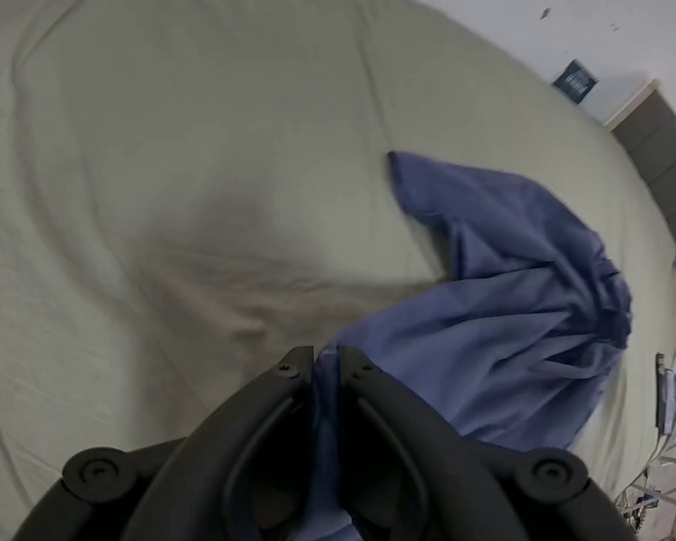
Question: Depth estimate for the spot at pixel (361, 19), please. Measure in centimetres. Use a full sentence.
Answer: Relative to the camera, the spot at pixel (361, 19) sits at a depth of 40.3cm.

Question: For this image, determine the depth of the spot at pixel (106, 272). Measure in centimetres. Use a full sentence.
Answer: Relative to the camera, the spot at pixel (106, 272) sits at a depth of 16.7cm.

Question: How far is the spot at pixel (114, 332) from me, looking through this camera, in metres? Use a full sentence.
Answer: From where the picture was taken, the spot at pixel (114, 332) is about 0.159m away.

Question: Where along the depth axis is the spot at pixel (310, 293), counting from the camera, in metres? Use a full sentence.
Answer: In this image, the depth of the spot at pixel (310, 293) is roughly 0.214m.

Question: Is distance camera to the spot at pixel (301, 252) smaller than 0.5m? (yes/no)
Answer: Yes.

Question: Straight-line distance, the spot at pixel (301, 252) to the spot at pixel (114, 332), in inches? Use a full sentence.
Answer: In the real scene, the spot at pixel (301, 252) and the spot at pixel (114, 332) are separated by 5.6in, point to point.

